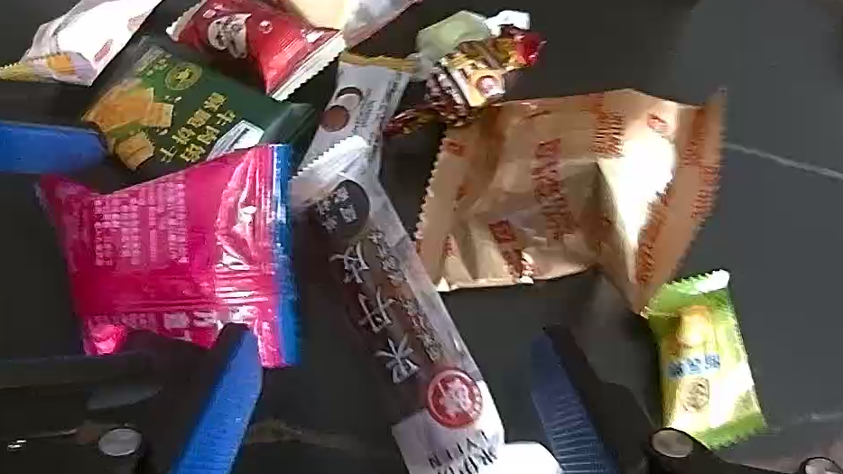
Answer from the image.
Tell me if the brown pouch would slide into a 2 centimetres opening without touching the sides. nope
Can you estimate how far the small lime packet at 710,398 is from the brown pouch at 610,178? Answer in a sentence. I get 7 centimetres.
